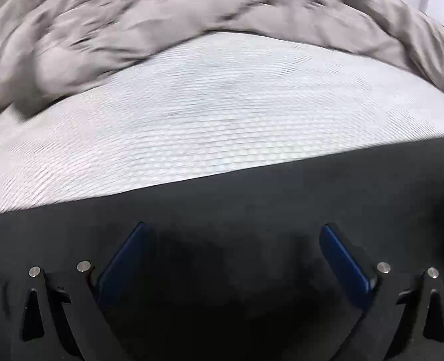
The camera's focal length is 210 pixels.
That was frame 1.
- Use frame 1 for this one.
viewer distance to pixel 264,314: 10.8 cm
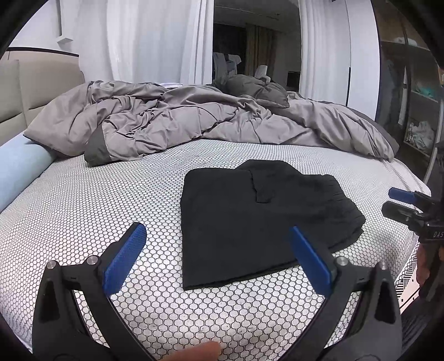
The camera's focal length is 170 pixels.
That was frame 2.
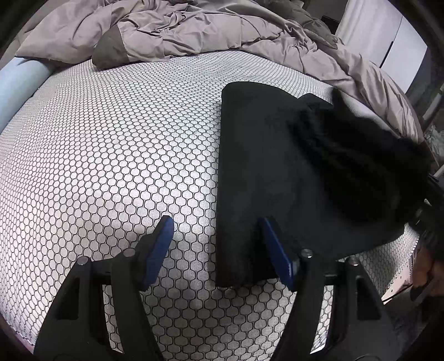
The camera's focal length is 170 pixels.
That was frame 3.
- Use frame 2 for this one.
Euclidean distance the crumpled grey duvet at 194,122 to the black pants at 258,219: 60.5 cm
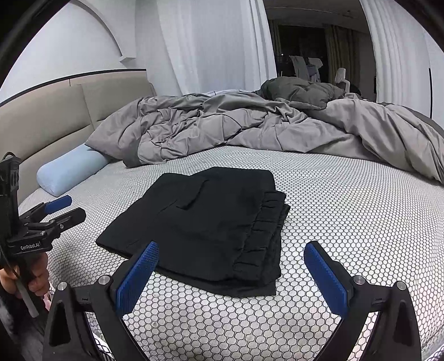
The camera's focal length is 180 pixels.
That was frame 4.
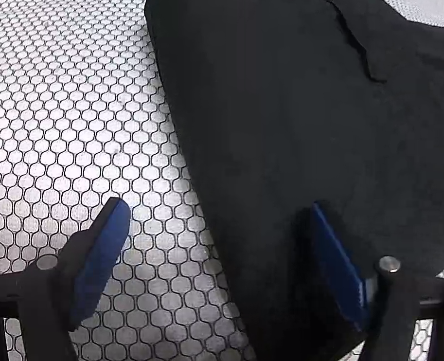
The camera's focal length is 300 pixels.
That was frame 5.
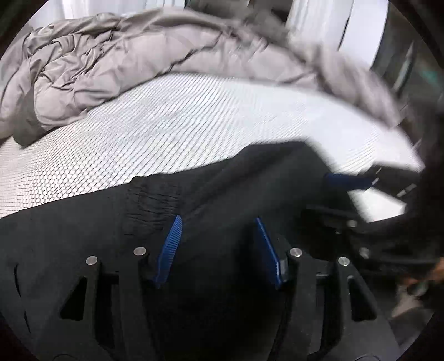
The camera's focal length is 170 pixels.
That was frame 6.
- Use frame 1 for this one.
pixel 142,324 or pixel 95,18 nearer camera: pixel 142,324
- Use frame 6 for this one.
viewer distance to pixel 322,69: 51.5 cm
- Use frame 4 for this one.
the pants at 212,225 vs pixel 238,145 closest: the pants at 212,225
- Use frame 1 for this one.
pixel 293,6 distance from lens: 39.1 cm
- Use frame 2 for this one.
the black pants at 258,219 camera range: 37.9 cm
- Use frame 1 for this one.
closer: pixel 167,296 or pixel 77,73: pixel 167,296
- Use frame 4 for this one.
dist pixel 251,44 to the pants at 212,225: 193.4 cm
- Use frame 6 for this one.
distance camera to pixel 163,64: 45.8 cm
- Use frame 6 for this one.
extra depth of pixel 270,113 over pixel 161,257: 35.1 cm
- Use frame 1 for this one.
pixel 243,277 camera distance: 12.4 cm
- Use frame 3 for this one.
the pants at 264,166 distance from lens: 16.4 cm
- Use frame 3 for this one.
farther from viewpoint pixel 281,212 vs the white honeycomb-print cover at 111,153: the white honeycomb-print cover at 111,153
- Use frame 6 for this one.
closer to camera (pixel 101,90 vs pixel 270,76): pixel 101,90
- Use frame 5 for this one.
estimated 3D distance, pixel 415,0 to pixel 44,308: 75.4 cm
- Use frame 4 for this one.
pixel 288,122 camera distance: 64.7 cm
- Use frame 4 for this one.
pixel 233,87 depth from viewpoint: 185.3 cm
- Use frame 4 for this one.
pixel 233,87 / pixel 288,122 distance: 147.7 cm
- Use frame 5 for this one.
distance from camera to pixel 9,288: 6.9 cm
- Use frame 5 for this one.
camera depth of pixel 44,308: 6.4 cm
